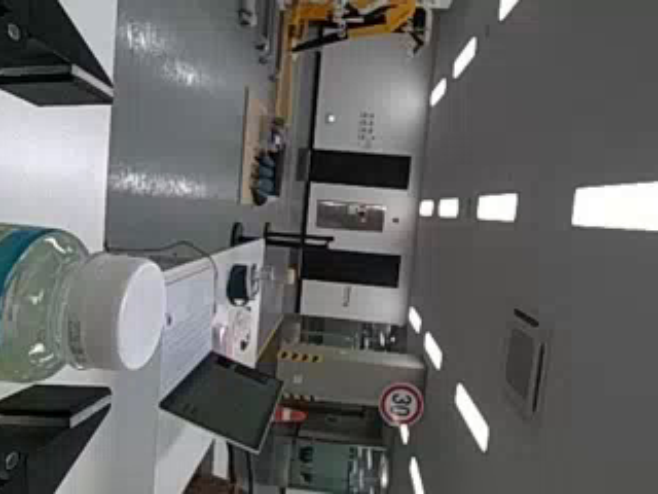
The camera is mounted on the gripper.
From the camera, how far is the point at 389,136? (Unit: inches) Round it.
333 in.
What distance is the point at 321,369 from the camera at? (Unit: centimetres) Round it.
787 cm.
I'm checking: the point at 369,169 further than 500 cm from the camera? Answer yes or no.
Yes.
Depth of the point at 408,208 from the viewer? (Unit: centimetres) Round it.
877 cm.
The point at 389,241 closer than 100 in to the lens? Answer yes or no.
No.
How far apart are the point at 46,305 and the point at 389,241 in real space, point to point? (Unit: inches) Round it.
340 in.
